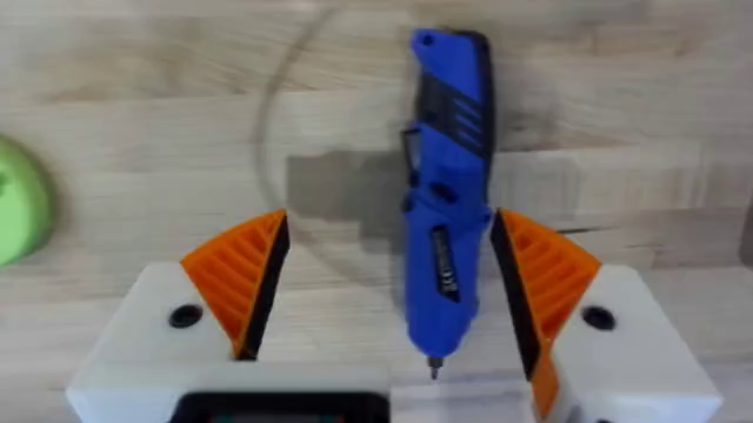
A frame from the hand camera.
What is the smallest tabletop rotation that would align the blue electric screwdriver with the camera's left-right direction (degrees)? 90
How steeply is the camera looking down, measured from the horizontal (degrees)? 73
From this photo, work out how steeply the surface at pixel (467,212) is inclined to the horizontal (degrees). 14
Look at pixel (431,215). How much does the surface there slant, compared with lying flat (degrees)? 17
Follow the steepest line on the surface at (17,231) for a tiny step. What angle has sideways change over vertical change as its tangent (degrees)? 88
